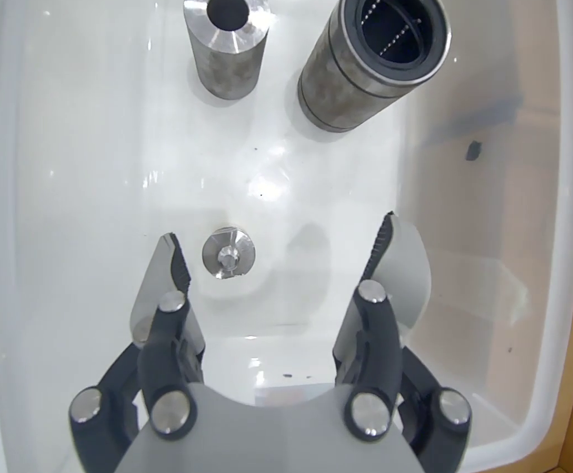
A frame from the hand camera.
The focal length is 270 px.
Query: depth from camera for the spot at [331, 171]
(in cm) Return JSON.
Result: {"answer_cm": 17.8}
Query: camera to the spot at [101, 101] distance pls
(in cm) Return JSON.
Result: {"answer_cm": 14.6}
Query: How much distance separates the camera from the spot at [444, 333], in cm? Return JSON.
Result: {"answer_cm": 15.5}
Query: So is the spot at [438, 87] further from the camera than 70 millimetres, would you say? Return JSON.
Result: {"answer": true}
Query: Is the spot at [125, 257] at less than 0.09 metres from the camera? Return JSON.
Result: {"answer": false}
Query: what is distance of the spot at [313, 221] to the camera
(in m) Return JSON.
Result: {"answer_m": 0.180}
